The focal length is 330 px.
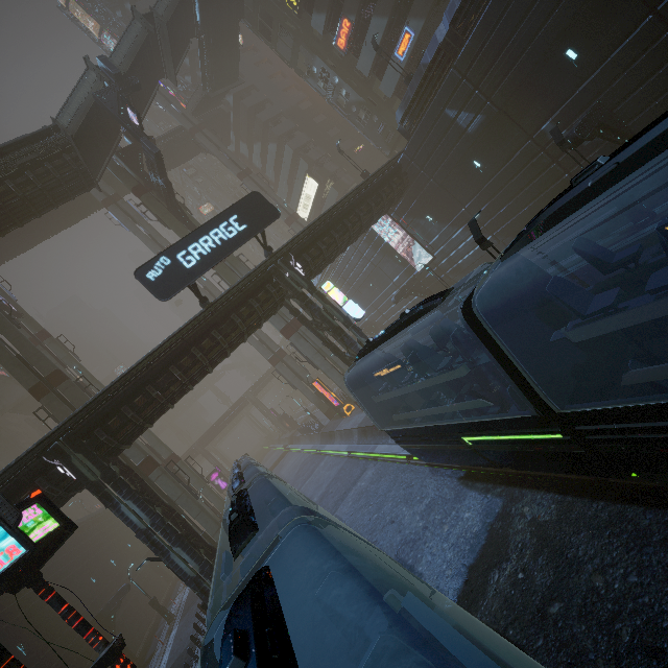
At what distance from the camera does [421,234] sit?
2859 cm

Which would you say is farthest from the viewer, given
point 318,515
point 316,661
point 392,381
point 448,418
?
point 318,515

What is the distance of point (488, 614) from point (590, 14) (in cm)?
2278

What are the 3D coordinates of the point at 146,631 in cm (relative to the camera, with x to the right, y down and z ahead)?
(-1823, 2900, 3250)

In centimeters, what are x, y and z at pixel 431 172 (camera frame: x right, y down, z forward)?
(699, -1154, 2391)

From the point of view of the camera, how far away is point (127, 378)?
1588 centimetres

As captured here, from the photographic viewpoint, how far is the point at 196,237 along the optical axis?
53.9 ft

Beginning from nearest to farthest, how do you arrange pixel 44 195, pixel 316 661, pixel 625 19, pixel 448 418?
pixel 316 661 → pixel 448 418 → pixel 625 19 → pixel 44 195

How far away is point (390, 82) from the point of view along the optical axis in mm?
31047

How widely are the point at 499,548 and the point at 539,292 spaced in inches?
284

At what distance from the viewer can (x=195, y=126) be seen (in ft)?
150

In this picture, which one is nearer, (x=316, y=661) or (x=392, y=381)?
(x=316, y=661)

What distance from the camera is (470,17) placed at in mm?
17203

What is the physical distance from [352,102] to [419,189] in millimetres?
18608

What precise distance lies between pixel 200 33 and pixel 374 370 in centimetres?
4282

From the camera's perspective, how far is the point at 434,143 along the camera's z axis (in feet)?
73.3

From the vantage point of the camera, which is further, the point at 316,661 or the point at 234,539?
the point at 234,539

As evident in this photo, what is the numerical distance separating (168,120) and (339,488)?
9015cm

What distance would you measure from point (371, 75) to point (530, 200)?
24.2 meters

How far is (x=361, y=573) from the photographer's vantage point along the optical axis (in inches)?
207

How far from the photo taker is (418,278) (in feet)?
106

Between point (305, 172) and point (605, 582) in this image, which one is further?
point (305, 172)

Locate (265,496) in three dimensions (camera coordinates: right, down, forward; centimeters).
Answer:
(-242, 575, 1183)
